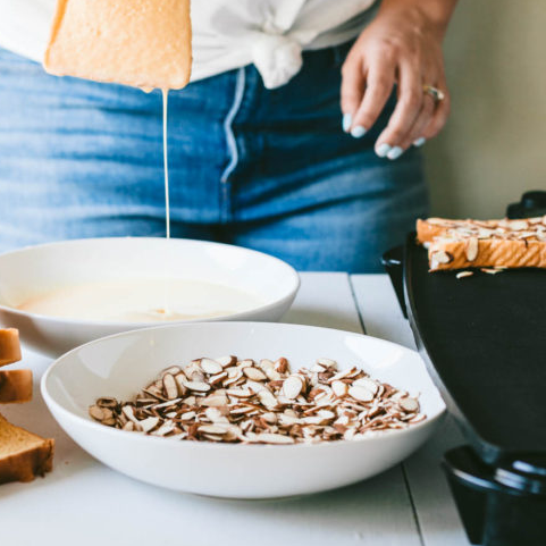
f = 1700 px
Seen from the camera, of the bowl of egg mixture at [128, 287] and the spot at [55, 124] the further one is the spot at [55, 124].
The range from the camera to the white ceramic bowl at [226, 458] is 900 mm.
The bowl of sliced almonds at [243, 405] is at a depth of 996 mm.
The blue jeans sits 1440 mm from the camera.
The camera is separated from the spot at [325, 351] by 1057 mm.
The spot at [150, 383] is at a depth of 1027 mm.
The spot at [103, 395] is at a depth of 1008 mm.
The bowl of egg mixture at [128, 287] and the white ceramic bowl at [226, 458] sit about 327 mm from each other.
